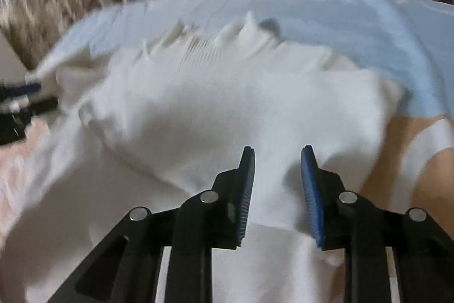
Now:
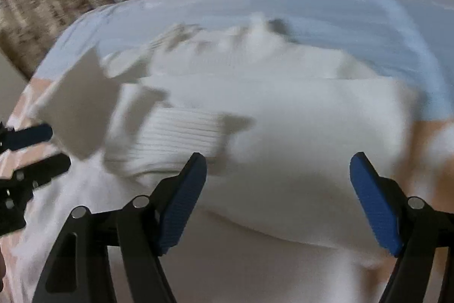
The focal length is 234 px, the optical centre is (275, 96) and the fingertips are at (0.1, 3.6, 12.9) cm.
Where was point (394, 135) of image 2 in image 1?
[371, 127]
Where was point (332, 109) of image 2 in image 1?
[310, 100]
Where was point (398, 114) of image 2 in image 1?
[376, 107]
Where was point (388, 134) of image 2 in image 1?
[364, 126]
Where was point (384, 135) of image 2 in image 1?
[360, 127]
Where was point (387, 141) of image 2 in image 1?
[362, 133]
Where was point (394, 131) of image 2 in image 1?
[370, 123]
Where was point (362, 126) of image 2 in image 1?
[337, 117]
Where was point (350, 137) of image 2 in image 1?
[325, 128]
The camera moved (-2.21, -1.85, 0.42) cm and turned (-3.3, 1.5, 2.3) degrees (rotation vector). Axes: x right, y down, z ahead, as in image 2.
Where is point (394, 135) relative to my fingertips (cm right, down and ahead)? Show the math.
Match in image 1: (371, 127)
Lens distortion: too large to triangulate
Depth by eye ≈ 15.0 cm
Right of the camera ≈ 8.6 cm
Down from the camera ≈ 2.8 cm
Offset = (right, down, depth) − fingertips = (8.6, 2.8, 15.0) − (0.1, 3.6, 12.9) = (8.5, -0.8, 2.1) cm
Between the fingers? no
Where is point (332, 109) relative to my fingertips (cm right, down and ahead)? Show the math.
Match in image 1: (310, 100)
Lens distortion: small
With the camera's turn undone = (310, 100) rotated by (3.3, -1.5, -2.3) degrees = (304, 85)
Shift in x = 304 − 332 = -28 px
Pixels from centre = 304 − 275 = 29 px
Depth = (focal length × move right − pixels from centre × move ahead) / shift = (234 × (-2.21) − 29 × 0.42) / (-28) = (-517.14 − 12.18) / (-28) = -529.32 / (-28) = 18.9 cm
Right of the camera ≈ 4.8 cm
Down from the camera ≈ 1.1 cm
Offset = (right, down, depth) − fingertips = (4.8, 1.1, 18.9) − (0.1, 3.6, 12.9) = (4.7, -2.5, 6.0) cm
Between the fingers? no
